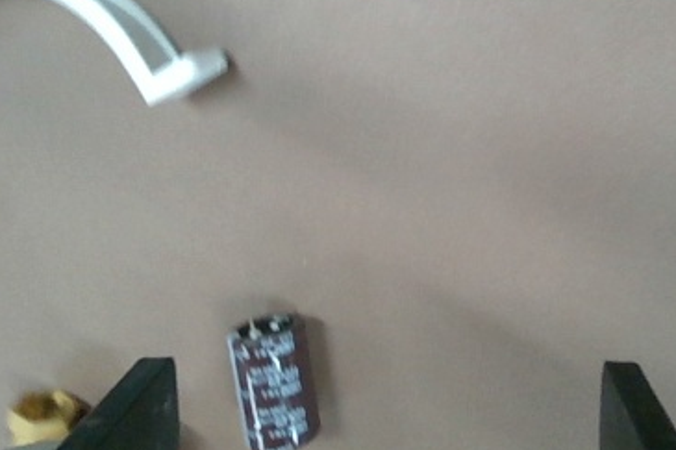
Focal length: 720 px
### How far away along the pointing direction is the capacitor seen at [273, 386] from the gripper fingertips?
109 mm

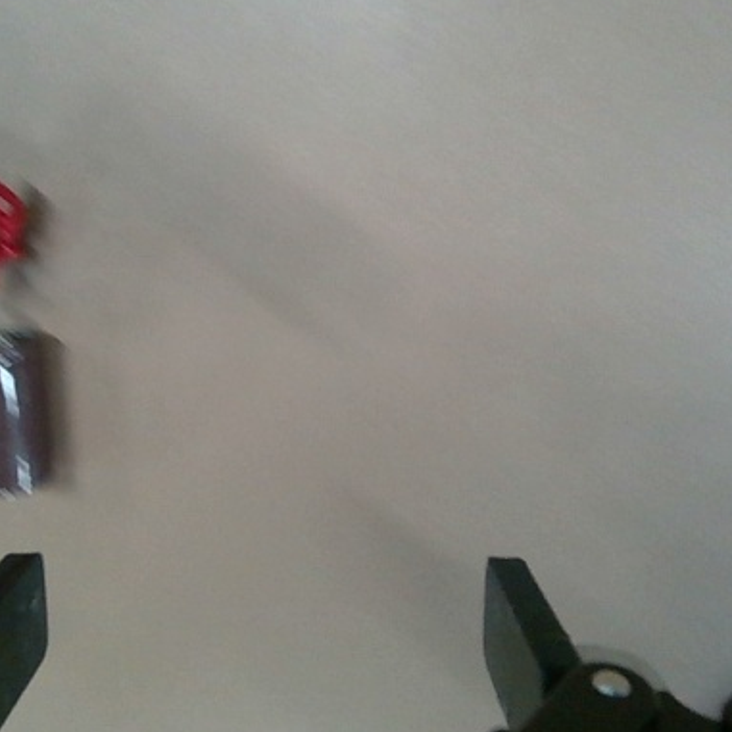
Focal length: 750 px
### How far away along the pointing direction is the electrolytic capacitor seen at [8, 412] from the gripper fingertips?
128 mm

